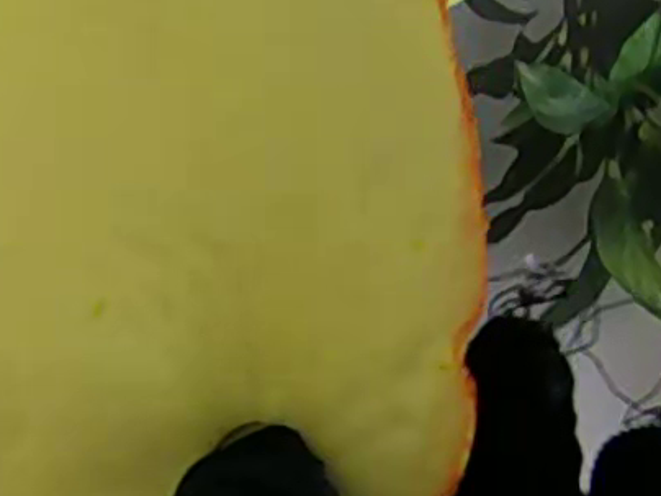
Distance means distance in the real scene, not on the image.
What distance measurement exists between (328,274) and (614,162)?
2.009ft

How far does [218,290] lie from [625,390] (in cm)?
57.1

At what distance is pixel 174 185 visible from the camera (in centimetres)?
11.6

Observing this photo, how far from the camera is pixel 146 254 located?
0.380 feet

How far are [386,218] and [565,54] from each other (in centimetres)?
64.0

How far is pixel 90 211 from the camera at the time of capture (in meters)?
0.12

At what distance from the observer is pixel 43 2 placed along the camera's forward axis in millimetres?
118

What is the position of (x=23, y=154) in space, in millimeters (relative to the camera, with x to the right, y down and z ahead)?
(-40, -12, 117)

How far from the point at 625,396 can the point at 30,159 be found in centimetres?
58.0

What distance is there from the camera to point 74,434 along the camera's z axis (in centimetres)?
11.4

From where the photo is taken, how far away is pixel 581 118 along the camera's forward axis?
70.4 centimetres

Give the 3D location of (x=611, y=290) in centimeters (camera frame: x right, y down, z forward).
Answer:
(20.2, 3.3, 65.8)

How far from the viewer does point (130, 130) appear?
0.12 meters

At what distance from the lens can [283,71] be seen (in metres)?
0.12

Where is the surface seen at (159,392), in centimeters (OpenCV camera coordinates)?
(-2.2, 1.9, 11.5)

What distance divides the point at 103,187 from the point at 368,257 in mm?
35

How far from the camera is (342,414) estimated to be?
11.5 centimetres

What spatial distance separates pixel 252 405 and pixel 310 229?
0.078 feet
